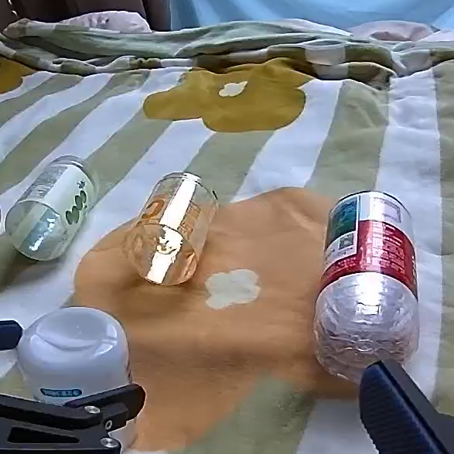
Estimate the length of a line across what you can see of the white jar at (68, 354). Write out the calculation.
Real span ≈ 5.8 cm
Endpoints: (20, 369), (124, 337)
Span in pixels = √((124 − 20)² + (369 − 337)²) = 109 px
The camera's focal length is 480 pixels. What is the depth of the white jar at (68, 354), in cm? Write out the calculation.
Distance from the camera = focal length × real span / span in pixels = 480 × 5.8 / 109 = 25.5 cm
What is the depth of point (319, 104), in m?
0.588
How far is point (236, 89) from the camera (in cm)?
67.7
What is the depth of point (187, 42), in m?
0.841
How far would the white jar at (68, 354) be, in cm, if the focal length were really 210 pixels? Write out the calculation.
Distance from the camera = focal length × real span / span in pixels = 210 × 5.8 / 109 = 11.2 cm
